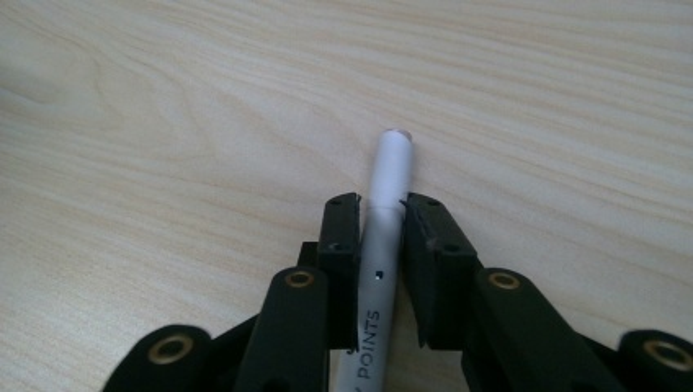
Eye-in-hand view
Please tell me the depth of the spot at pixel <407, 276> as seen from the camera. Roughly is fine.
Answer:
9 cm from the camera.
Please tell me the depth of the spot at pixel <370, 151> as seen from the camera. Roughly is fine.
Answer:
13 cm from the camera.
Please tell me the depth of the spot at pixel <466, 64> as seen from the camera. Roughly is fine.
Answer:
14 cm from the camera.
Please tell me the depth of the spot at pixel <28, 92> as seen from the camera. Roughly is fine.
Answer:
14 cm from the camera.
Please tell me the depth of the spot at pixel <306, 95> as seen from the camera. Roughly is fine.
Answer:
13 cm from the camera.
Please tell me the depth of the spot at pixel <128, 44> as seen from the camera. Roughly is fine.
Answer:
15 cm from the camera.
